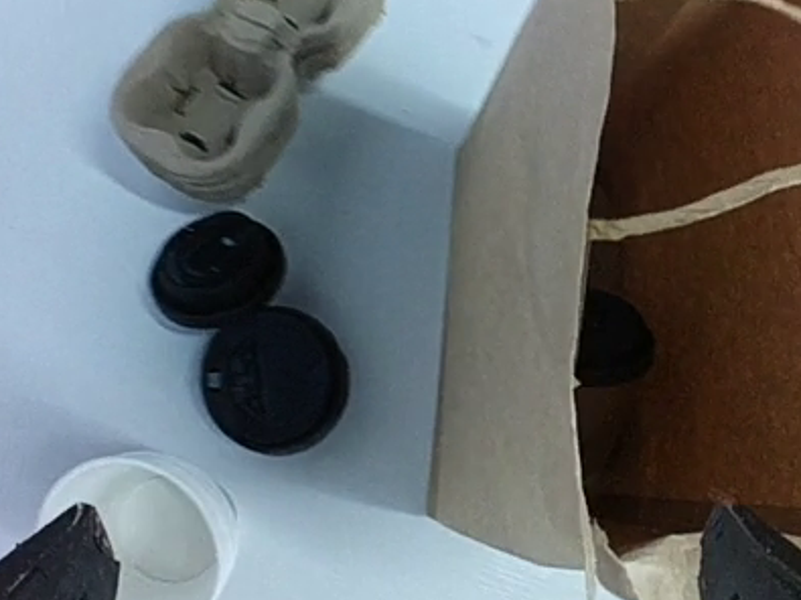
Input: How far is the white cup at <169, 517> from where the picture was taken? Use cm. Reply in plain English.
Output: The camera is 35.0 cm from the white cup at <169, 517>.
Input: Which way is the white cup at <169, 517> from the fingertips, left or right, and how far? Use cm. Reply in plain English.
Output: Close to 14.0 cm to the left.
